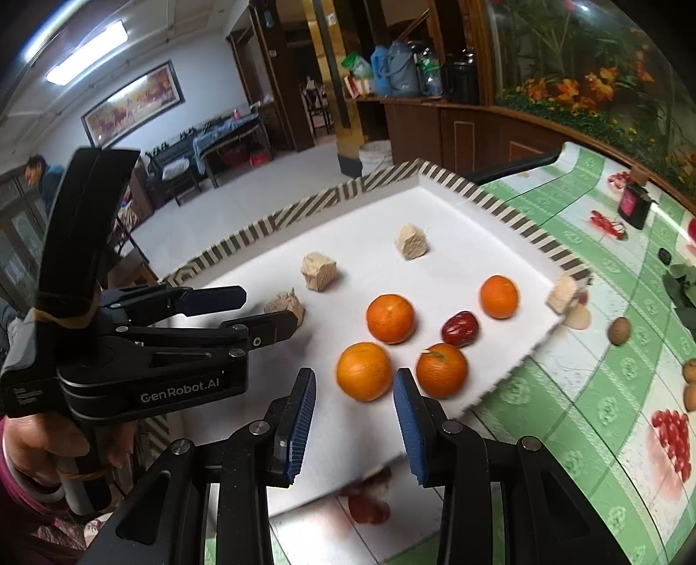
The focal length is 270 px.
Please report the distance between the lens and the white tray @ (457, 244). 22.6 centimeters
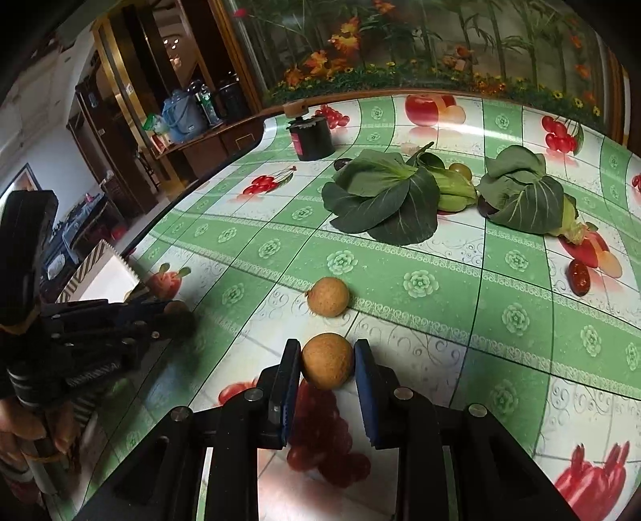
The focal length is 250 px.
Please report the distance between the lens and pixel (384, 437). 6.4 centimeters
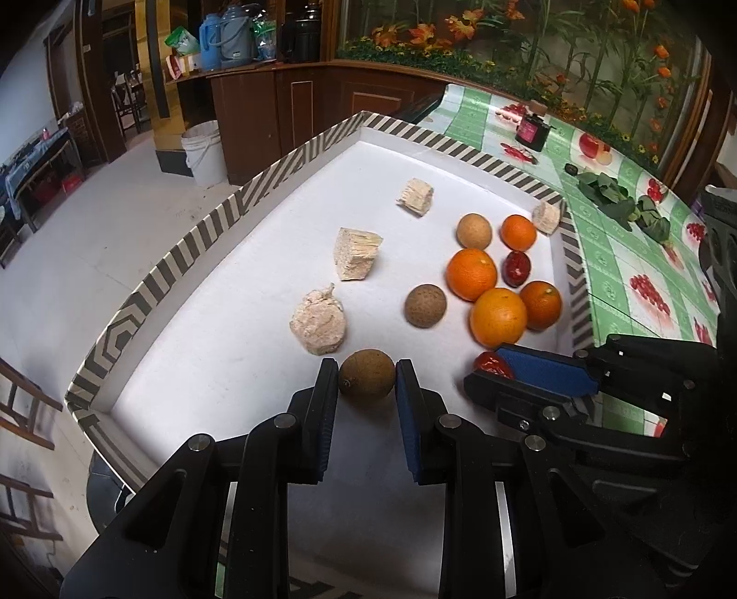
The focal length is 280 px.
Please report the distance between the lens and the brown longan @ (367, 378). 11.0 centimeters
